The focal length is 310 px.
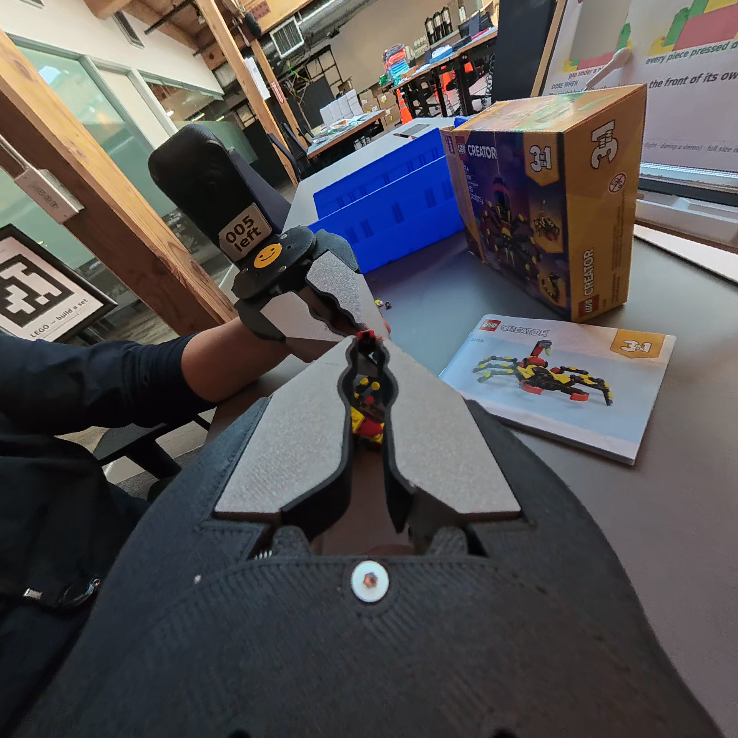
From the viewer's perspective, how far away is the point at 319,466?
0.242ft

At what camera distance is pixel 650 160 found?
0.692 feet

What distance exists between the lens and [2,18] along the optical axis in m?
2.366

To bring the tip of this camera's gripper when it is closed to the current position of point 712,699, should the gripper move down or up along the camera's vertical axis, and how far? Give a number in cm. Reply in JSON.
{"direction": "down", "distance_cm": 13.2}

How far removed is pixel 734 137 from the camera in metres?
0.170

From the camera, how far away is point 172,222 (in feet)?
13.217

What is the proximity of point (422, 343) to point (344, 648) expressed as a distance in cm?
28.5

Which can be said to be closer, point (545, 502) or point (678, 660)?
point (545, 502)

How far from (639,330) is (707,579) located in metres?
0.158

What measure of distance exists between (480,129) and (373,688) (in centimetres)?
31.9

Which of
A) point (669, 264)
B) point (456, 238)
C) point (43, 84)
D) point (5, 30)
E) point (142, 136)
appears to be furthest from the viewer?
point (142, 136)

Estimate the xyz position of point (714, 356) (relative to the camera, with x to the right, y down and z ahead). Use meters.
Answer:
(0.212, -0.008, 0.190)

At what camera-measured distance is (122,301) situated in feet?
12.223

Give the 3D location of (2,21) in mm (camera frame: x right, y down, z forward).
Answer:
(-2787, -2644, 2354)

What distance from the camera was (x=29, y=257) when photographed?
0.851 meters

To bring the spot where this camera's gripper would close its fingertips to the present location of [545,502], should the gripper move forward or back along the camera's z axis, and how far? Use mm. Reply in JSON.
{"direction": "back", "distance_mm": 86}

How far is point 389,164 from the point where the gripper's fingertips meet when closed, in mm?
532

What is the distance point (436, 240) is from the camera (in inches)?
18.02

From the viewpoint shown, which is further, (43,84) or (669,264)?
(43,84)

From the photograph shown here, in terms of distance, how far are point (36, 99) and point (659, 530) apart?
4.522ft

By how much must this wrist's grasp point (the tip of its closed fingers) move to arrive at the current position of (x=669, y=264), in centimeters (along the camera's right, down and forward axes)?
(24.6, -7.2, 10.1)

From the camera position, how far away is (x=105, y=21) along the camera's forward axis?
3543 millimetres

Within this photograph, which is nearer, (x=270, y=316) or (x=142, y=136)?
(x=270, y=316)

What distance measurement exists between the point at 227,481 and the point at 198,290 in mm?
1199

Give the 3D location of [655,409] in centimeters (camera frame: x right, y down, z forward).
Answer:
(16.9, 2.4, 18.3)

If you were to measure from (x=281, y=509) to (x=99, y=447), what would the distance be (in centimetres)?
69.9

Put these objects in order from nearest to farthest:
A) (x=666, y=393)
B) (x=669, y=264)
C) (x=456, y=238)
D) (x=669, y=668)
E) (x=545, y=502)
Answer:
(x=669, y=668) → (x=545, y=502) → (x=666, y=393) → (x=669, y=264) → (x=456, y=238)
